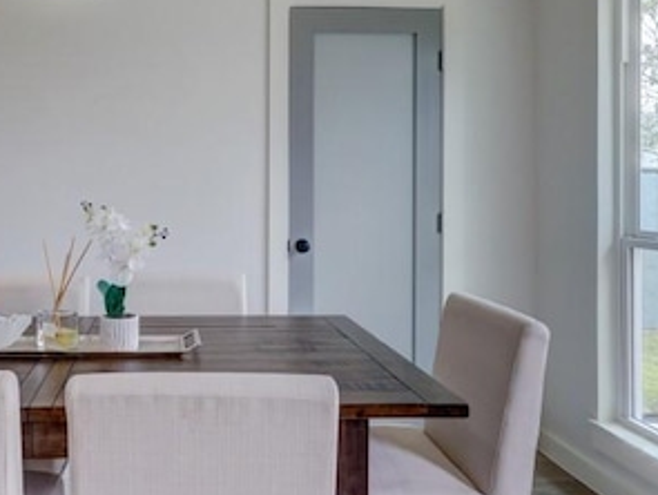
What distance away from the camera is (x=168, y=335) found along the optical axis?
7.10 feet

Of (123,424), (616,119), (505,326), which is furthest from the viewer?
(616,119)

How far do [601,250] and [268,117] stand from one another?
4.96 feet

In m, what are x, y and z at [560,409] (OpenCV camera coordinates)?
(0.99, 0.71, 3.66)

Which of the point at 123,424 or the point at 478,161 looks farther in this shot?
the point at 478,161

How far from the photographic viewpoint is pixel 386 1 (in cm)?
355

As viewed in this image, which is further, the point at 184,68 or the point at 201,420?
the point at 184,68

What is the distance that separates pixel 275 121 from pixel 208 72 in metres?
0.39

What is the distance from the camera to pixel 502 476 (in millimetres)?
1936

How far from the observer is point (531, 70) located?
376 cm

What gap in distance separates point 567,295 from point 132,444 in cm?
264

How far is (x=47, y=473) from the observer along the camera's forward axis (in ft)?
6.30

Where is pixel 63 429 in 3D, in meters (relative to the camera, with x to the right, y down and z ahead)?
(-0.55, 0.38, 1.49)

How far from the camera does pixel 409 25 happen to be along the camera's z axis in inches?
141

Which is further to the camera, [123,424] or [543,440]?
[543,440]

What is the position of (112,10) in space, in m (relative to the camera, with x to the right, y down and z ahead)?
(-1.01, -1.11, 3.25)

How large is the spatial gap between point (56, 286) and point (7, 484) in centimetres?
127

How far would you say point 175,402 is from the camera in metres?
1.31

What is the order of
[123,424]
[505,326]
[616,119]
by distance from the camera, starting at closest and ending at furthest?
[123,424]
[505,326]
[616,119]

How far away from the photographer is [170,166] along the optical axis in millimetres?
3390

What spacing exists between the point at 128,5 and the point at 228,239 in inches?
47.3

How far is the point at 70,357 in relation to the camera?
189 centimetres

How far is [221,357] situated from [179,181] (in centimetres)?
162
